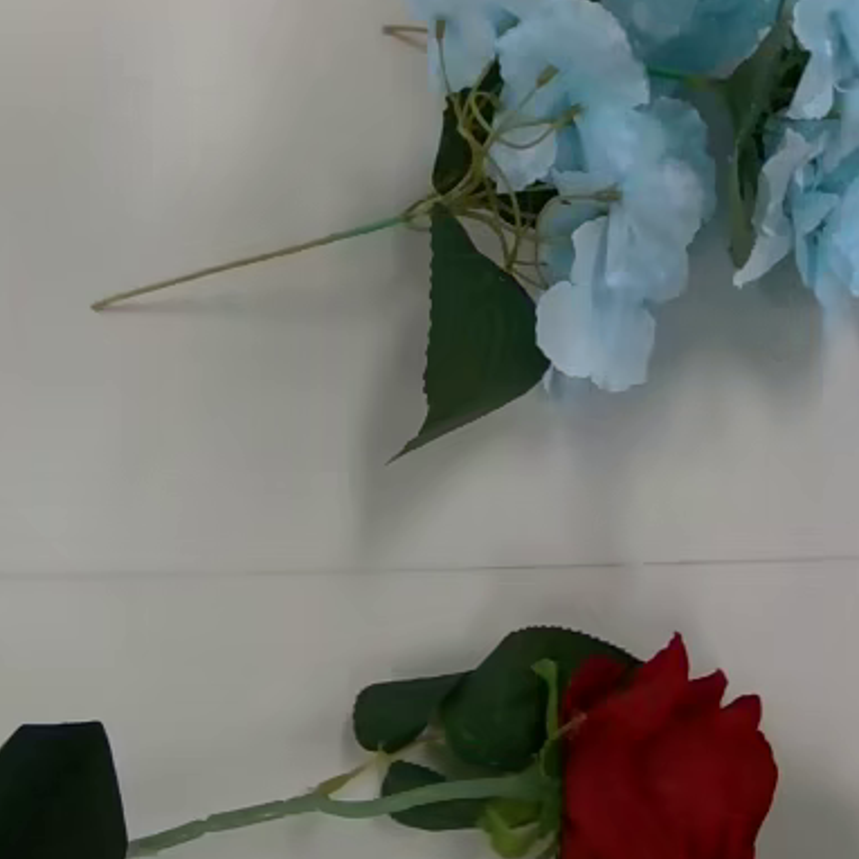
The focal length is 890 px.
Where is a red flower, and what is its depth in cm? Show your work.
Position in the image: (657, 794)
Edges: (565, 817), (769, 806)
Size in the image = sqrt((769 - 565)^2 + (817 - 806)^2) = 204 px
Actual size: about 5.6 cm
Depth = focal length * actual size / size in the image = 890 * 5.6 / 204 = 24.4 cm
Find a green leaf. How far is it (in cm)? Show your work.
Position in the image: (396, 716)
Edges: (405, 680), (412, 740)
Size in the image = sqrt((412 - 405)^2 + (740 - 680)^2) = 60 px
Actual size: about 2.0 cm
Depth = focal length * actual size / size in the image = 890 * 2.0 / 60 = 29.7 cm
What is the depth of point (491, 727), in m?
0.288
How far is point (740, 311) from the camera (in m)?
0.368
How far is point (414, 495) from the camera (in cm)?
35.2
